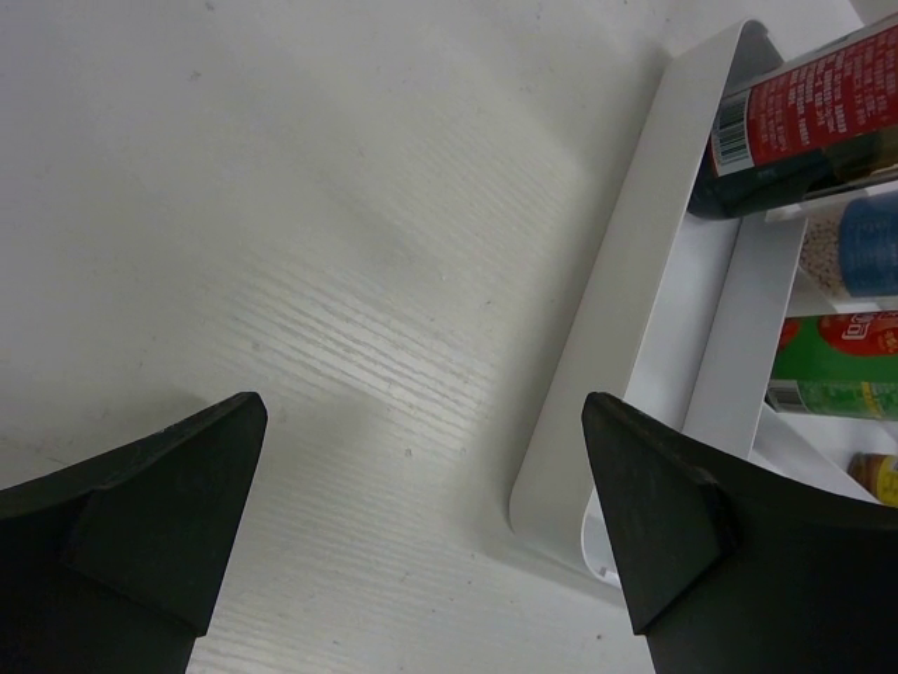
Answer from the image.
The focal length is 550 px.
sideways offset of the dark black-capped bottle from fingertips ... 6 inches to the right
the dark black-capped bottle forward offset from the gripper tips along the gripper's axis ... 5 inches
